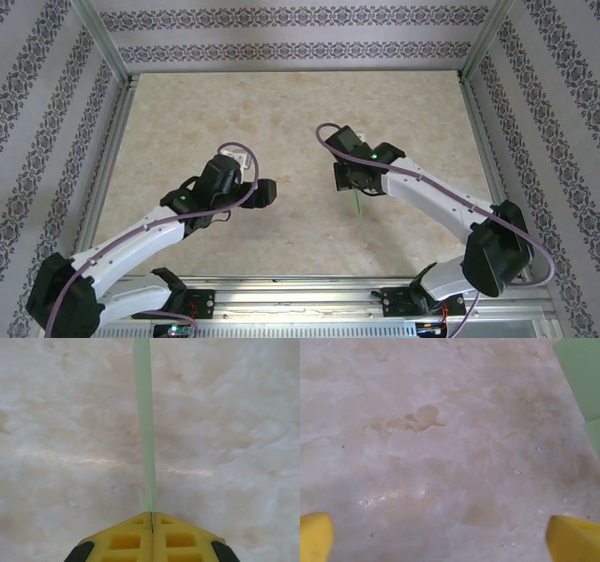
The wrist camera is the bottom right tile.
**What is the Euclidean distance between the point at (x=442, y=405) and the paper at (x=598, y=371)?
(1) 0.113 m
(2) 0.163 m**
2

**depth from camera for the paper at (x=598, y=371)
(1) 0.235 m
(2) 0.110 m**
1

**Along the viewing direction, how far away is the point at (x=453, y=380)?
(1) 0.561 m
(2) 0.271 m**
2

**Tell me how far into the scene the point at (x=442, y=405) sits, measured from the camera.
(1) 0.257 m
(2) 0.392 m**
1

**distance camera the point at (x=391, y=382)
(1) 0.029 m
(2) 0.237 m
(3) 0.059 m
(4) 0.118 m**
2

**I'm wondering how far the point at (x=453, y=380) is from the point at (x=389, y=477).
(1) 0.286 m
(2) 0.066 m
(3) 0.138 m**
3

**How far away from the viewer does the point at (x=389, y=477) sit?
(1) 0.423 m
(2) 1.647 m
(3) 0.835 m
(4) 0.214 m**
4

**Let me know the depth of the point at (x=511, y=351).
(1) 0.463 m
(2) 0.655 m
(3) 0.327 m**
3

